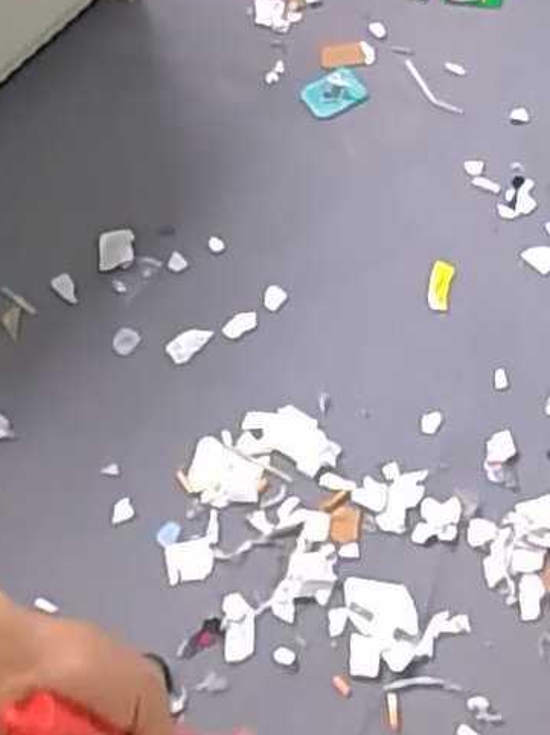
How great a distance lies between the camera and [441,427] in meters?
1.451

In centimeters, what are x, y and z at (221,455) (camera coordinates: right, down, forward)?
(-7.4, 12.2, 146.0)

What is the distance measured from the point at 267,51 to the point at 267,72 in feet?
0.157

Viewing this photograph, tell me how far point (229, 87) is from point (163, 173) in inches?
7.92

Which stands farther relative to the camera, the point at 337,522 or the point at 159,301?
the point at 159,301

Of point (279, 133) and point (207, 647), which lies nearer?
point (207, 647)

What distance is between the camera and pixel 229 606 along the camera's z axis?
1.401 meters

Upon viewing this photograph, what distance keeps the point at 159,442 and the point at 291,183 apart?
47.5 cm

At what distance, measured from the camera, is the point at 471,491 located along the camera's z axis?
1413mm

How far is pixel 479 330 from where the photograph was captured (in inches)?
59.14

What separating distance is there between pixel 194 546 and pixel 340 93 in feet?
2.591

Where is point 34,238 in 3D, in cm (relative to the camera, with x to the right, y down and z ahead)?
(-39.0, -21.4, 161.7)

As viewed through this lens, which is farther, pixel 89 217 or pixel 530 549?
pixel 89 217

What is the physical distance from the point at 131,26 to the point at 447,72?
578 millimetres

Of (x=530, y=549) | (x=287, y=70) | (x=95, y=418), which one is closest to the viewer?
(x=530, y=549)

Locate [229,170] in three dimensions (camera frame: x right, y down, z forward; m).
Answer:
(-0.078, -0.334, 1.626)

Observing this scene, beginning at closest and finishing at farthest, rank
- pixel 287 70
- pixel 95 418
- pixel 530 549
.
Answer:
pixel 530 549 → pixel 95 418 → pixel 287 70

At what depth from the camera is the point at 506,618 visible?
1.349 metres

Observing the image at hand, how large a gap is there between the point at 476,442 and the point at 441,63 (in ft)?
2.234

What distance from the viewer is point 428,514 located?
1.407 meters

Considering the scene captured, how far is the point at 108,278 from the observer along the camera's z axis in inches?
62.55

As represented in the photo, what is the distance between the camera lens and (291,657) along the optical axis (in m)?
1.369

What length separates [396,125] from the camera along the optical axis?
5.337 feet
